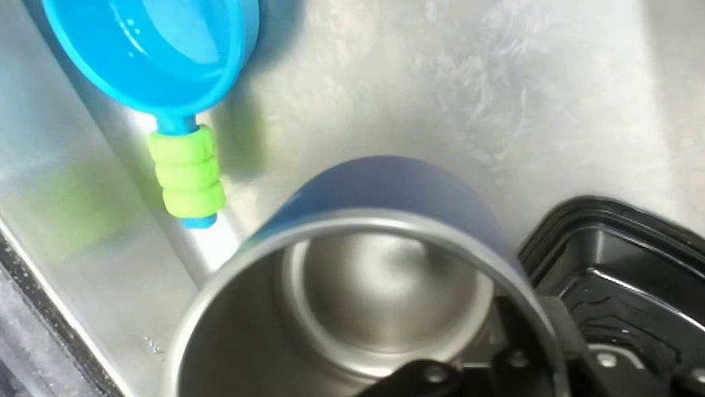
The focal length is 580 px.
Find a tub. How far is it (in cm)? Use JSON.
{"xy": [666, 286], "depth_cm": 33.7}
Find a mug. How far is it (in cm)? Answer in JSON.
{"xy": [383, 294], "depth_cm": 22.0}
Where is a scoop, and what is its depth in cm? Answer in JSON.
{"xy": [157, 48], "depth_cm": 37.2}
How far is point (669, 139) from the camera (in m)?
0.324
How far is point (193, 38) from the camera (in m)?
0.365
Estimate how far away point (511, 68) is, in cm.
32.7
